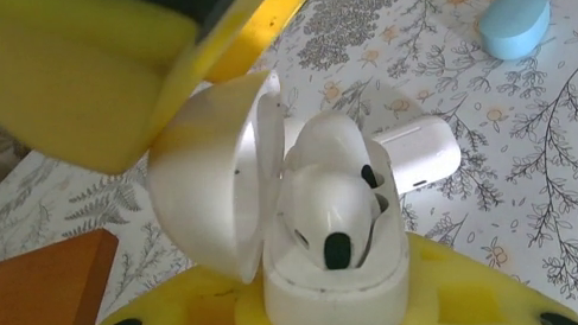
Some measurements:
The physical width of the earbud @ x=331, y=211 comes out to 1.3 cm.
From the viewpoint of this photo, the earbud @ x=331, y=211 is 5.9 cm away.
